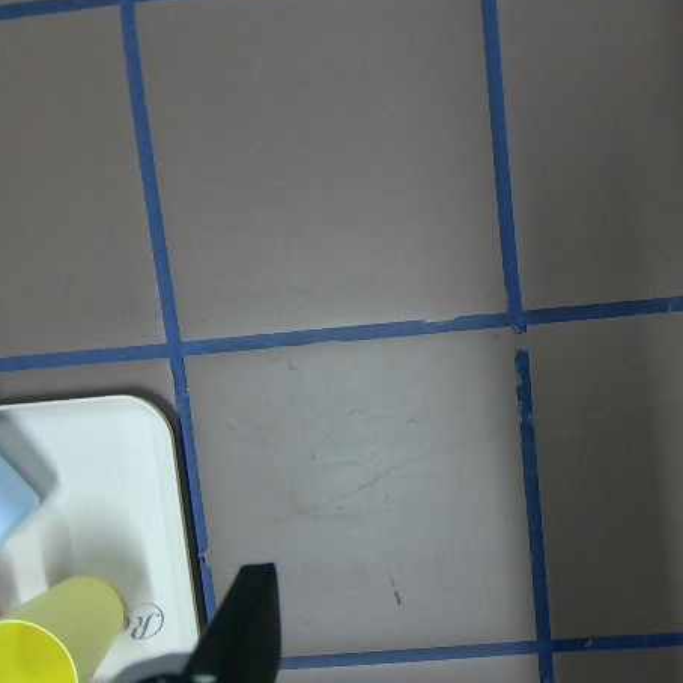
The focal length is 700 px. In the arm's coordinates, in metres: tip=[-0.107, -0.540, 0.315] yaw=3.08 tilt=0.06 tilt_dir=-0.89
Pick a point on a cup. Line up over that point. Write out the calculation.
Cup: at (57, 637)
Spot straight below the gripper: (474, 374)
Offset right in the picture: about -0.263 m
Offset up in the picture: about -0.150 m
Picture right, in the arm's axes = (cos(yaw), sin(yaw)) = (cos(3.08), sin(3.08)) = (-0.998, 0.062)
Picture up, in the arm's axes = (-sin(yaw), cos(yaw)) = (-0.062, -0.998)
Move = offset right * picture right + offset up * picture up = -0.263 * (-0.998, 0.062) + (-0.150) * (-0.062, -0.998) = (0.272, 0.133) m
Goal = tip + move = (-0.107, -0.540) + (0.272, 0.133) = (0.165, -0.407) m
Length of the move = sqrt(0.272^2 + 0.133^2) = 0.303 m
Already lined up (within 0.02 m)? 0.303 >= 0.02, so no
